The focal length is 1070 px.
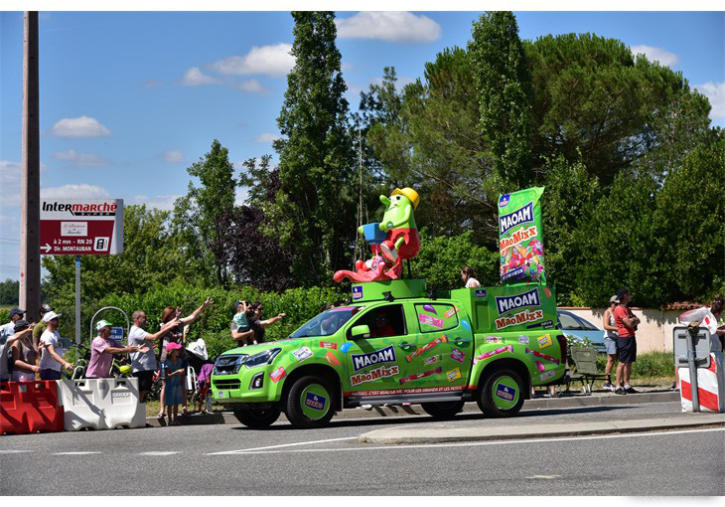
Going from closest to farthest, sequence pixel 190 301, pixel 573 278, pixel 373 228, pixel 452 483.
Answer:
pixel 452 483 < pixel 373 228 < pixel 190 301 < pixel 573 278

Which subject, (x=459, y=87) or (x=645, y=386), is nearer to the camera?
(x=645, y=386)

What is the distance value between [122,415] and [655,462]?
29.2ft

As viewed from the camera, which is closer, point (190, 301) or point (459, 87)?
point (190, 301)

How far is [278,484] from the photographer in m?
9.42

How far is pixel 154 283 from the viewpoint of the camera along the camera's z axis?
216 feet

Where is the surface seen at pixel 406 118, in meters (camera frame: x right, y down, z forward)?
(2.21, -6.74, 53.75)

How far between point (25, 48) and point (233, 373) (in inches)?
272

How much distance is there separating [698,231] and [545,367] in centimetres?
2602

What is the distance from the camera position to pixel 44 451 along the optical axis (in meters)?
12.7

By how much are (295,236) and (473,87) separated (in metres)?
10.8

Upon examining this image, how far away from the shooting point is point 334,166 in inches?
1890

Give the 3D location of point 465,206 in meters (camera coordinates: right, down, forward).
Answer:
(4.83, -2.22, 50.44)

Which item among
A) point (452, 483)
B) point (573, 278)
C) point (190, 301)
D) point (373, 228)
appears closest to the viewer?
point (452, 483)

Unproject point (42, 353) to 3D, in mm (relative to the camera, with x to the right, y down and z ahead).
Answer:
(-4906, 1529, 16438)

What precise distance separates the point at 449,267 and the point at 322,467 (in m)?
34.5

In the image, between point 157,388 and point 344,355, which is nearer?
point 344,355

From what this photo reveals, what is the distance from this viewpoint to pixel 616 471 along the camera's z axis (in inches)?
390

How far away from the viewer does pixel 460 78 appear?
1981 inches

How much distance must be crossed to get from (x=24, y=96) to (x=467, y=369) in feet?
28.1

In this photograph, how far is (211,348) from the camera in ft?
75.2

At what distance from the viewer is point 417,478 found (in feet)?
31.8

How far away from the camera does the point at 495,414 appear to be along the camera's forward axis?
1603cm
